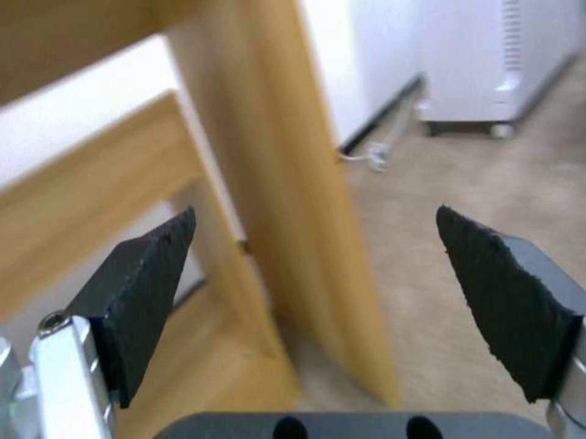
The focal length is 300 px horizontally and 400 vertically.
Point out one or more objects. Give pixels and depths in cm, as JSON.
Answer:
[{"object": "desk leg", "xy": [305, 201], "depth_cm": 43.7}]

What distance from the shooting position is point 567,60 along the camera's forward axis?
1096 millimetres

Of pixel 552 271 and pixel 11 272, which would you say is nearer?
pixel 552 271

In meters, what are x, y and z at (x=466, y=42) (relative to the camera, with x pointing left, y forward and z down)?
(-0.544, 0.930, -0.416)

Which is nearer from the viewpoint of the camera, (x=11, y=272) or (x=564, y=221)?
(x=11, y=272)

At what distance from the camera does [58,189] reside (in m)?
0.333

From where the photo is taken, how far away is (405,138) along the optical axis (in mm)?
1252

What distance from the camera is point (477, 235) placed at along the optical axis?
0.097 m

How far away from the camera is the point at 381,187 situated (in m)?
1.058

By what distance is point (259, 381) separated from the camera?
55.9 cm

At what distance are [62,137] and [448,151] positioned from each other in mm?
1183

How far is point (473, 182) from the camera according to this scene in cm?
87.3

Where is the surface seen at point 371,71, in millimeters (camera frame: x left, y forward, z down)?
(-372, 1421, -530)

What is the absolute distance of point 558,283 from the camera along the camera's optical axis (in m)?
0.076

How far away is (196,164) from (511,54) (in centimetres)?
95.2

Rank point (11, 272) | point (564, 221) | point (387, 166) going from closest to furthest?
point (11, 272) < point (564, 221) < point (387, 166)

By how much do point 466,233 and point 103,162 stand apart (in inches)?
15.35

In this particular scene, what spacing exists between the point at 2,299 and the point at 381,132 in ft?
4.432
